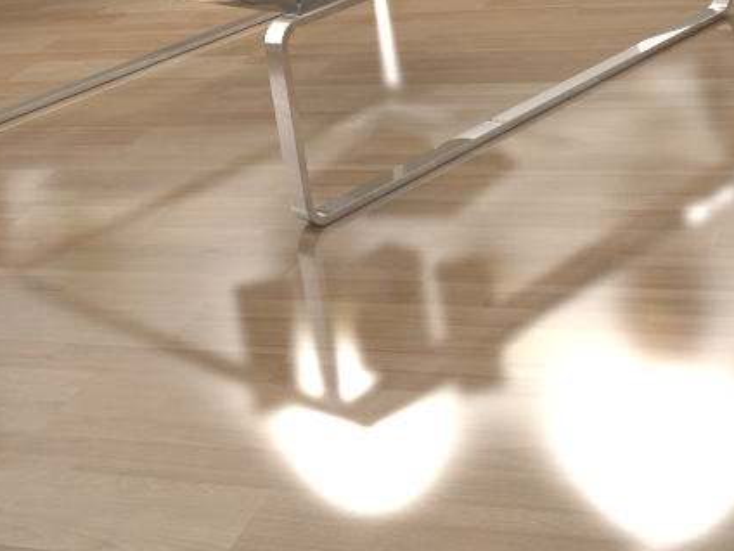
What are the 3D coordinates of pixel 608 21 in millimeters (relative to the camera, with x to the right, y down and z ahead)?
(335, -344, 2080)

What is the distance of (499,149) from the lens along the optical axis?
1704 mm

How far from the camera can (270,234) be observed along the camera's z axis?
1582 mm

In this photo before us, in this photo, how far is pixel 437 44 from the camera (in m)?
2.10

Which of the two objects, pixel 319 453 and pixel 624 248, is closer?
pixel 319 453

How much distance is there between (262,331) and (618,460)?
383mm

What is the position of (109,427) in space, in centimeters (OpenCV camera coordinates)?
(-21, 12, 128)

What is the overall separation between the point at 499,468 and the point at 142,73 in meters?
1.19

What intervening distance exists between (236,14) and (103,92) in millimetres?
364

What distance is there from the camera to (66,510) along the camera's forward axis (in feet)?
3.87

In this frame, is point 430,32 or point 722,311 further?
point 430,32

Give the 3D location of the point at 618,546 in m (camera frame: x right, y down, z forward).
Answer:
(0.16, 0.17, 1.04)

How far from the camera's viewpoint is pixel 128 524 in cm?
115

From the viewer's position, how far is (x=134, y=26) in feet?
7.96

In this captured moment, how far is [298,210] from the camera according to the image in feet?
5.15

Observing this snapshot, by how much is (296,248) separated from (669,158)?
40 centimetres

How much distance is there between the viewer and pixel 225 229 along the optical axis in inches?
63.4

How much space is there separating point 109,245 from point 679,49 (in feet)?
2.56

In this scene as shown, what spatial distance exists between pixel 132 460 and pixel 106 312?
0.27m

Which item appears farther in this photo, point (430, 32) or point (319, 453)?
point (430, 32)

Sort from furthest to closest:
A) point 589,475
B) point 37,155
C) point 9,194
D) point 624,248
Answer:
point 37,155 > point 9,194 > point 624,248 > point 589,475

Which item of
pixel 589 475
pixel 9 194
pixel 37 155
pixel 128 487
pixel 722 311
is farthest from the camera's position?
pixel 37 155

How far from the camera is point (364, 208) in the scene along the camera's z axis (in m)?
1.61
